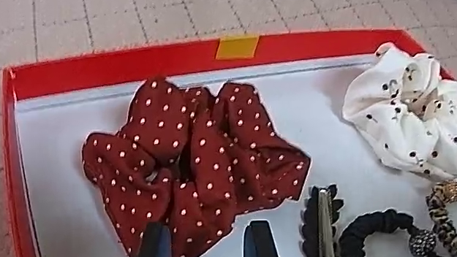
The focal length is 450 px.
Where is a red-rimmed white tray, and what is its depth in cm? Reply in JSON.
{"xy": [15, 187], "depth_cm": 16.1}
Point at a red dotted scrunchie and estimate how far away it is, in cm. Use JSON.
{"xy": [198, 165], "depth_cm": 16.5}
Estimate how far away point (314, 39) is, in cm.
27.0
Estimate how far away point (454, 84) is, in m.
0.244
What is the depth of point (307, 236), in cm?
19.0
